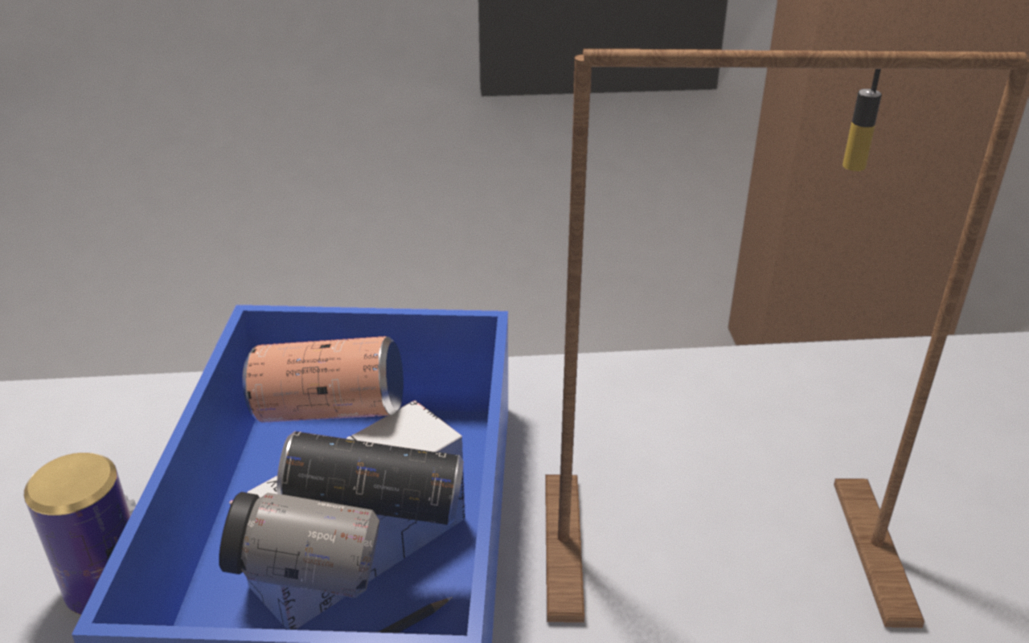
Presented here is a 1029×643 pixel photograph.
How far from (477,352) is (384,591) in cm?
25.0

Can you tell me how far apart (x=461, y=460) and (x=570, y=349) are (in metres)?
0.12

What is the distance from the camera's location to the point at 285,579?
0.66m

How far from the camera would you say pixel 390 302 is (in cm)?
248.2

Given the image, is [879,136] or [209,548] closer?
[209,548]

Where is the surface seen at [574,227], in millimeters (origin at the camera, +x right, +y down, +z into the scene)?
(40, -64, 656)

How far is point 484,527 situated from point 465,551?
0.14m

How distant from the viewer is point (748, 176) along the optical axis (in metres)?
3.08

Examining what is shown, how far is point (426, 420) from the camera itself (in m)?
0.82

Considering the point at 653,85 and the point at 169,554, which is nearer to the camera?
the point at 169,554

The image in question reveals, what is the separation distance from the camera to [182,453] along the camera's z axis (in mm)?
777

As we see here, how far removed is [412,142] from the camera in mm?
3292

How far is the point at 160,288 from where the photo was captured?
2534 mm

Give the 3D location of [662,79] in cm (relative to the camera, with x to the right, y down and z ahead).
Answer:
(55.5, -90.4, 365.0)

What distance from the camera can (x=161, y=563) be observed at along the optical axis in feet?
2.43

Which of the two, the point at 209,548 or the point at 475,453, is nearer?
the point at 209,548

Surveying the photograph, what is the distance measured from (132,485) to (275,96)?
2.95 m
